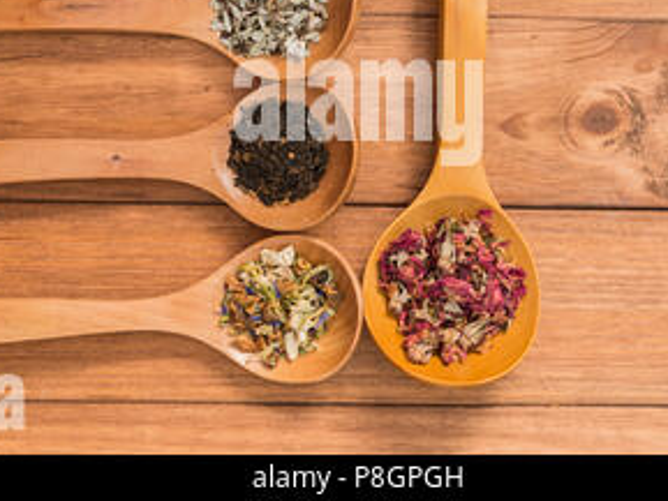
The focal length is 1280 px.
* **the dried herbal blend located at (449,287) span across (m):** 0.06
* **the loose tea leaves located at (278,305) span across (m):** 0.05
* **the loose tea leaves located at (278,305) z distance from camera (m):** 0.51
